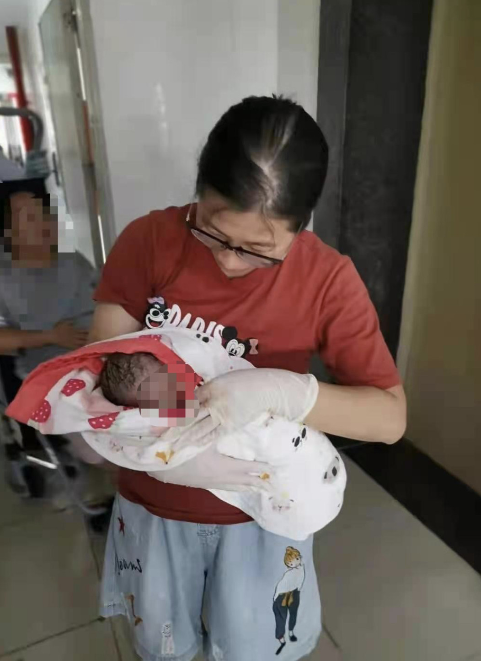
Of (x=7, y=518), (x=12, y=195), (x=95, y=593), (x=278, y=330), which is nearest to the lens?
(x=278, y=330)

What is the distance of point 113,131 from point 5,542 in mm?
1297

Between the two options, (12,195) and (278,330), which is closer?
(278,330)

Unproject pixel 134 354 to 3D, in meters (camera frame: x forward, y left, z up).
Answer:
(0.76, 0.16, -0.04)

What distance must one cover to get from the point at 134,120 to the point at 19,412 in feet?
3.16

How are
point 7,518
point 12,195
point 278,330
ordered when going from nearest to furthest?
1. point 278,330
2. point 12,195
3. point 7,518

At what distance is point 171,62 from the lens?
4.57 feet

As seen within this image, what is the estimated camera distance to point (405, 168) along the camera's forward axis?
62.7 inches

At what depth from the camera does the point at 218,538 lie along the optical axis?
818 millimetres

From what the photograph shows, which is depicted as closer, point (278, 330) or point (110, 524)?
point (278, 330)

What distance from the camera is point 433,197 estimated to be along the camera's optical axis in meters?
1.61

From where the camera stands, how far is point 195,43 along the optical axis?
4.58ft

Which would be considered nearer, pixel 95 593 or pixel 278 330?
pixel 278 330

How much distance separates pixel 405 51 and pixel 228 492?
1.31 metres

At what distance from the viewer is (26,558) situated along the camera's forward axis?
1581mm

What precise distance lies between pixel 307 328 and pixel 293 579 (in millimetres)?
419

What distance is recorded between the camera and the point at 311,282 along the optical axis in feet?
2.42

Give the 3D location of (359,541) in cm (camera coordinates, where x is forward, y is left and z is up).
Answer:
(161, -37, -65)

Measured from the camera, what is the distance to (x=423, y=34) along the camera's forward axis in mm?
1459

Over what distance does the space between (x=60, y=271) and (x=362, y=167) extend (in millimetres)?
927

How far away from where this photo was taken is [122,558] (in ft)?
2.92

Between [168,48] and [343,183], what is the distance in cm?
63

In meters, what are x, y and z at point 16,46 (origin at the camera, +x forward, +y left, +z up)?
(3.83, 1.66, 2.09)
